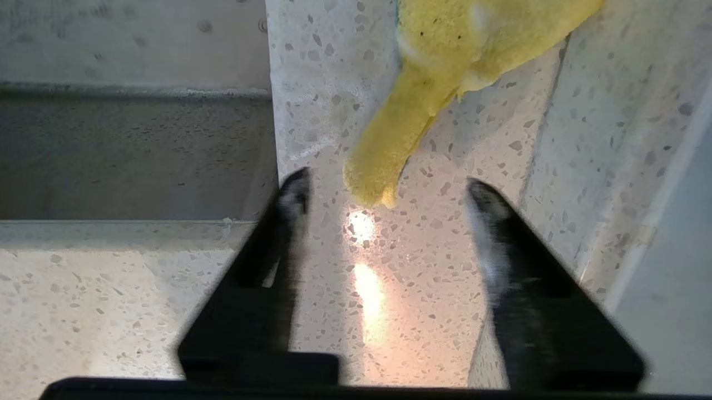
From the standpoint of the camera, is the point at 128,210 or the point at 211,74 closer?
the point at 128,210

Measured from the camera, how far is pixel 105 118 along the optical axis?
0.884 ft

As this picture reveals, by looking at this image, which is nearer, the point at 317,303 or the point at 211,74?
the point at 317,303

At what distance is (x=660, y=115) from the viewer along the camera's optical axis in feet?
0.294

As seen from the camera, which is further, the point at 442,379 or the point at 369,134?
the point at 442,379

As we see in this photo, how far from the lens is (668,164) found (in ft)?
0.313

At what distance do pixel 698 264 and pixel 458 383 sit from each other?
145 mm

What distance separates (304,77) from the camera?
0.392ft

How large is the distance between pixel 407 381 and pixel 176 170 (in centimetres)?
17.6

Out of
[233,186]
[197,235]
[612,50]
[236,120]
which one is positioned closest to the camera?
[612,50]

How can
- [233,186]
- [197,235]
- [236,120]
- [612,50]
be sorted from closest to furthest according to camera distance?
[612,50], [197,235], [233,186], [236,120]

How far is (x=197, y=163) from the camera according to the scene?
0.211 metres

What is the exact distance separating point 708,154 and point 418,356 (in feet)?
0.485

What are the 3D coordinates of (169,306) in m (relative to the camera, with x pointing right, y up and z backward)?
(-0.085, -0.049, -0.162)

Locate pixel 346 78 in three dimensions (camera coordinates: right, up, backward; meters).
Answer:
(-0.003, 0.041, -0.120)

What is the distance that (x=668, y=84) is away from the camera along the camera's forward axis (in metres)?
0.086

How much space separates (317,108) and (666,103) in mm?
98

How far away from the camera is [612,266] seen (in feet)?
0.366

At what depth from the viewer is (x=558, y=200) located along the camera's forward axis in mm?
123

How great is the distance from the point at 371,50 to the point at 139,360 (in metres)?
0.181

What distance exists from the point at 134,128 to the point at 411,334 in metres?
0.231

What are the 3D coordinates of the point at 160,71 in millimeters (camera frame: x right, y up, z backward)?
(-162, 107, -296)

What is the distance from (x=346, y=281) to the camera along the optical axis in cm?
16.1
